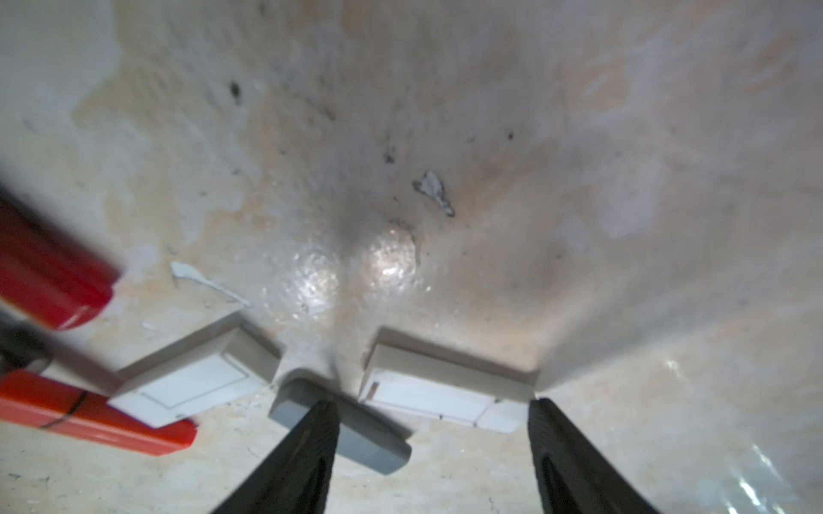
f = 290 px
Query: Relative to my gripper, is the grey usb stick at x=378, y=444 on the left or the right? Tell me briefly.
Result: I'd say left.
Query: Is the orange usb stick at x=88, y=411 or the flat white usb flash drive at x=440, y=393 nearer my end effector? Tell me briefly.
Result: That would be the flat white usb flash drive.
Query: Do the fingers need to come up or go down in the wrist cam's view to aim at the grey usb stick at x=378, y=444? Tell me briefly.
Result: Move the hand down.
